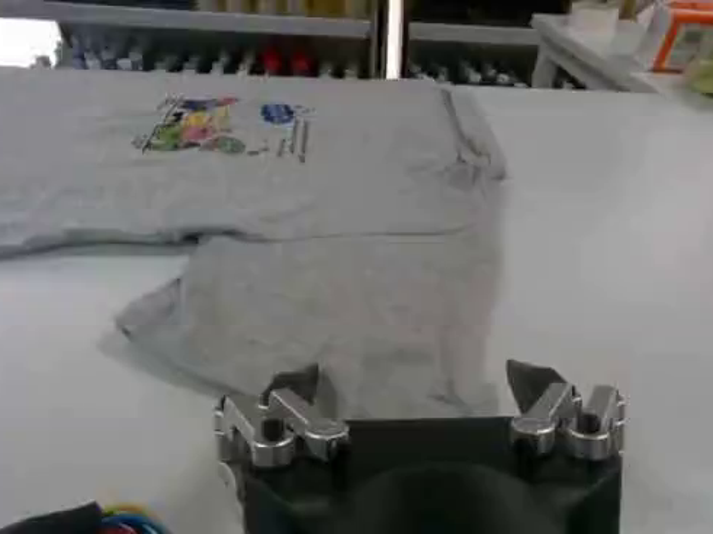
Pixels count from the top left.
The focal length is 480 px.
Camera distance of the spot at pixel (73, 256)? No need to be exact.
About 12 inches

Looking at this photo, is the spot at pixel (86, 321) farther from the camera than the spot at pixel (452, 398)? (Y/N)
Y

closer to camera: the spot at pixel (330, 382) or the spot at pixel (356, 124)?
The spot at pixel (330, 382)

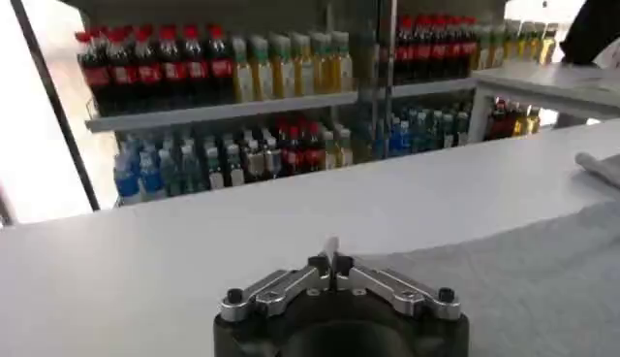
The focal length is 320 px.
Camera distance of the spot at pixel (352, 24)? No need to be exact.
About 45 inches

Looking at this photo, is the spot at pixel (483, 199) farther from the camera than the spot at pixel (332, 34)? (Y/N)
N

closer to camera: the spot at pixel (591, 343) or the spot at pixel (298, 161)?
The spot at pixel (591, 343)

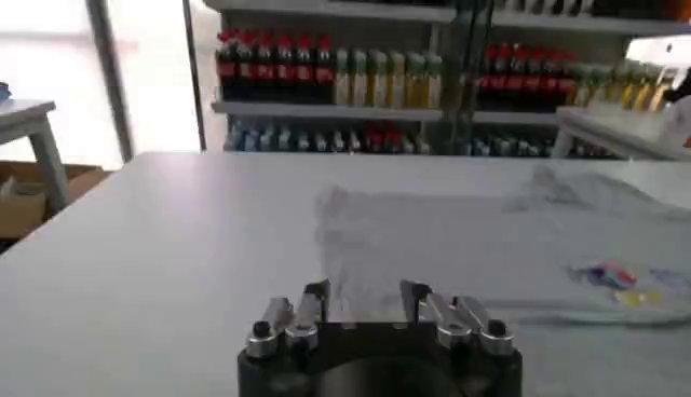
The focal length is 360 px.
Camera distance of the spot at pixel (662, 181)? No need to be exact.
About 25 inches

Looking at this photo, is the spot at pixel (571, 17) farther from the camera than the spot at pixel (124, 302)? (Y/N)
Y

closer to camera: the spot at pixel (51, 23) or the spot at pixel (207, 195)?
The spot at pixel (207, 195)

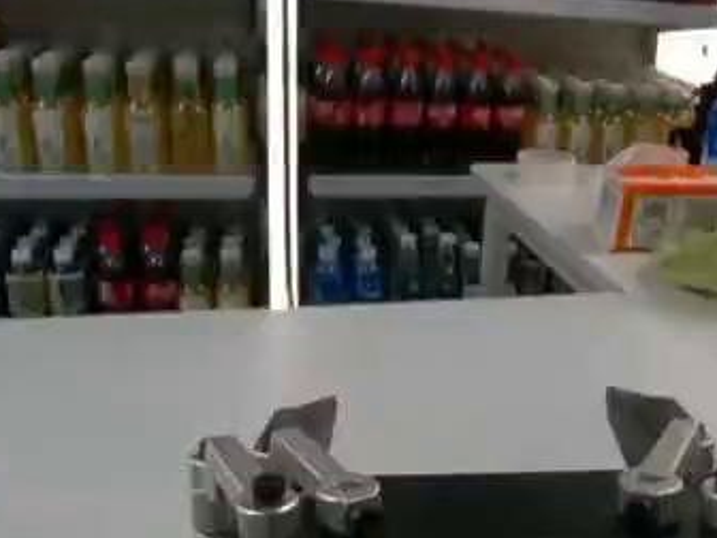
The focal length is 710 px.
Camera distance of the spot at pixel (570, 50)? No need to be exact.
About 66 inches

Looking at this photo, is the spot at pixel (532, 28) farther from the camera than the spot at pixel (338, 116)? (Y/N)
Y

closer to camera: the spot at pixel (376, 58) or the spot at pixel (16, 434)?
The spot at pixel (16, 434)

